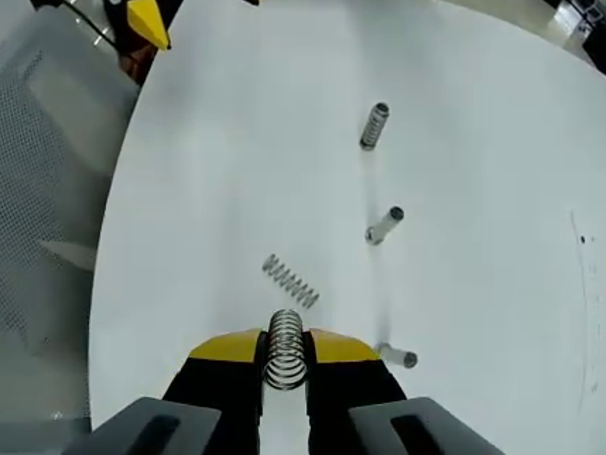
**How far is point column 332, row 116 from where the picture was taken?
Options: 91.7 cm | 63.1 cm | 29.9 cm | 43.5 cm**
29.9 cm

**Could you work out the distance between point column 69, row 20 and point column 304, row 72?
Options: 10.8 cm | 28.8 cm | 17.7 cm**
28.8 cm

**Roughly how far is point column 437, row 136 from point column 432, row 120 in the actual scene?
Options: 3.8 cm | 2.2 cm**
2.2 cm

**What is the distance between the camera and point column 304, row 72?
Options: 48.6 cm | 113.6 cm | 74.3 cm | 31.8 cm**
31.8 cm

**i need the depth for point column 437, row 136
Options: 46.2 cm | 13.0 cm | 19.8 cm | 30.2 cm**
30.2 cm

